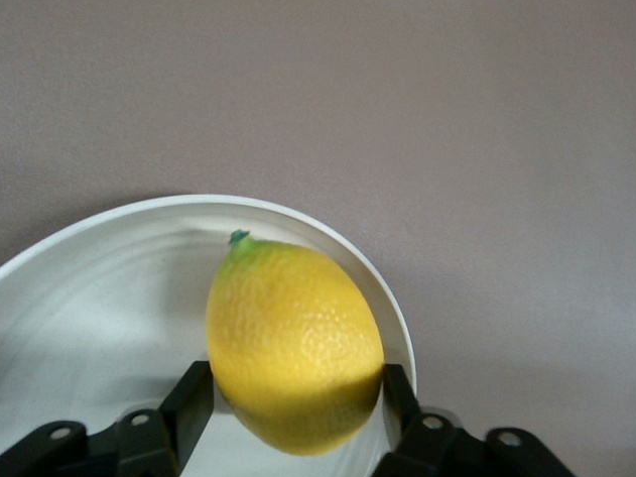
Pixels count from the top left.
Pick the nearer of point 560,75 and the yellow lemon located at 294,341.
The yellow lemon located at 294,341 sits closer.
Pick the nearer of point 167,236 and point 462,208.
Point 167,236 sits closer.
Pick the nearer of point 269,299 and point 147,342.
Point 269,299 sits closer.
Distance from the yellow lemon located at 294,341 to point 364,354 (centimetres)?
Close to 2.7 cm.
How far is it from point 269,299 over to point 167,236 (centimetres)?
About 5.0 cm, straight-line.
How far away does point 126,27 sit from the point where this was shot (centimetres)?
Estimated at 15.0 cm.
